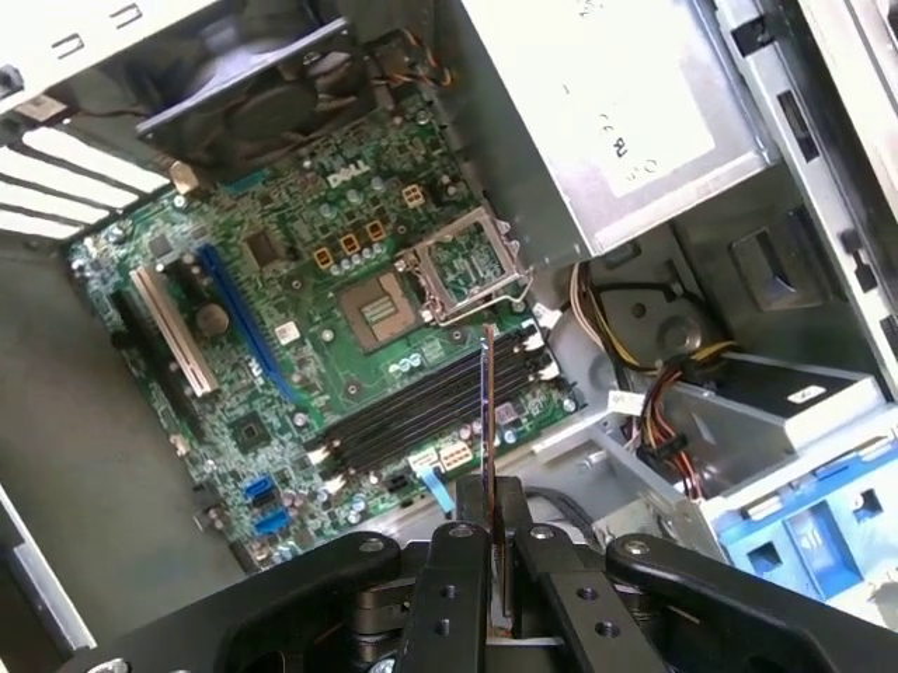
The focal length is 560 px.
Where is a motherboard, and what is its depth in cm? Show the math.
Location: (295, 311)
Edges: (161, 423), (516, 245)
Span in the image = sqrt((516 - 161)^2 + (423 - 245)^2) = 397 px
Real span: about 25.0 cm
Distance from the camera = focal length * real span / span in the image = 560 * 25.0 / 397 = 35.3 cm
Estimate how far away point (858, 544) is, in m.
0.21
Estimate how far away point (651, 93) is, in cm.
20.6
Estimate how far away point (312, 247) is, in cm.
34.7
